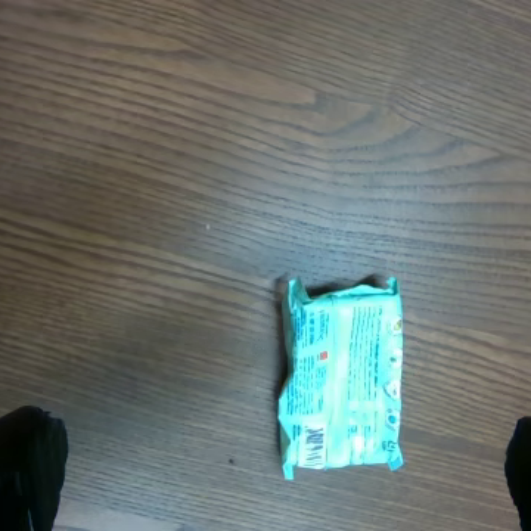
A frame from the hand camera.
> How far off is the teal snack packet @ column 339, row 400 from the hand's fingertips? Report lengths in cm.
about 20.0 cm
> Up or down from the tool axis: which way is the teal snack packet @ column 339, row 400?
down
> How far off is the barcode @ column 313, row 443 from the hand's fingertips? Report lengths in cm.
about 20.9 cm
